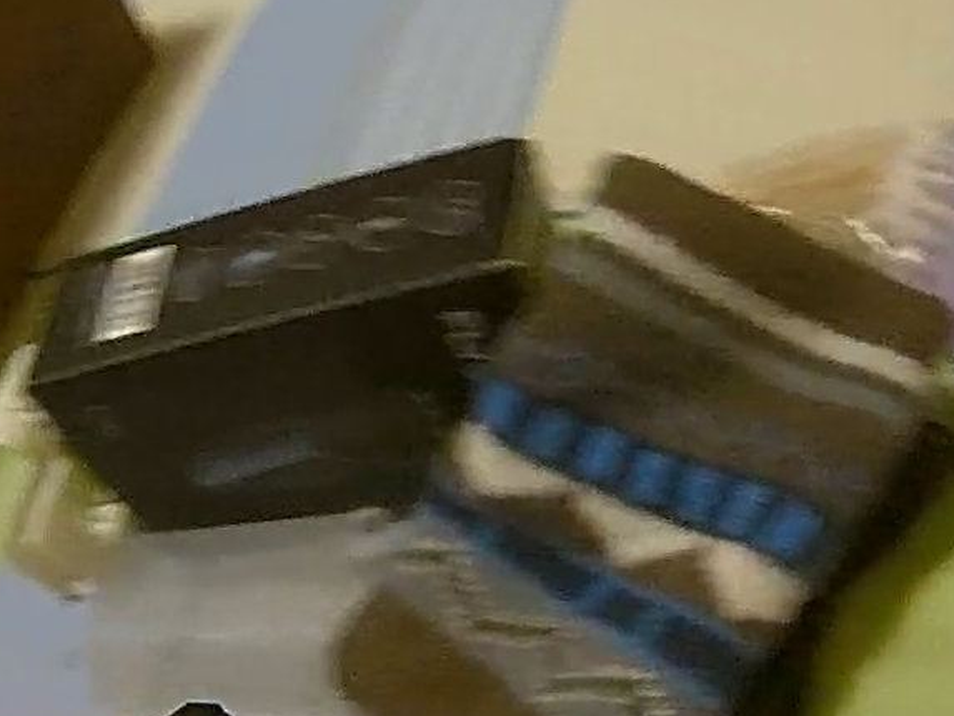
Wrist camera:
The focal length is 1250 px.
Which way across the photo must the sock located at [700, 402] be dragged so that it reaches the black box located at [283, 357]? Answer right or left.
left
Is the black box located at [283, 357] less than 0.19 meters wide from edge to edge?
yes
